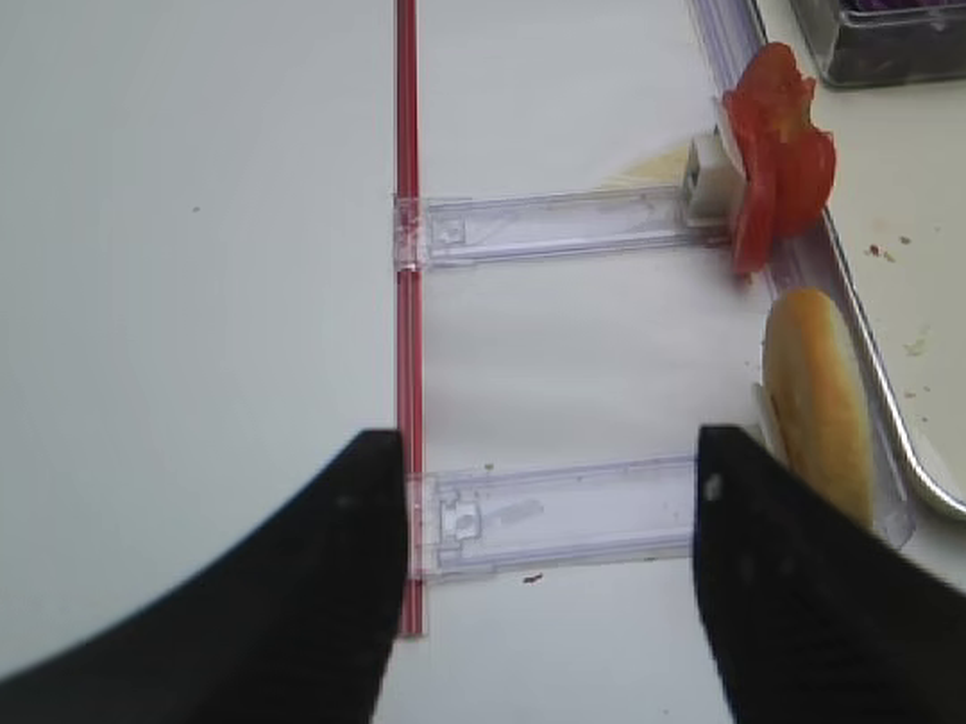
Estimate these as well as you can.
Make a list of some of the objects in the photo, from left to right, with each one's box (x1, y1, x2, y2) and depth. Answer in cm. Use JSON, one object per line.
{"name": "red tomato slice", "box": [723, 95, 776, 275], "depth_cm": 35.2}
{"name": "red tomato slice", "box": [735, 43, 816, 141], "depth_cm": 38.9}
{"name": "bread bun", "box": [764, 288, 875, 527], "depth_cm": 25.8}
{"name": "red tomato slice", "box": [775, 127, 835, 238], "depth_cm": 35.6}

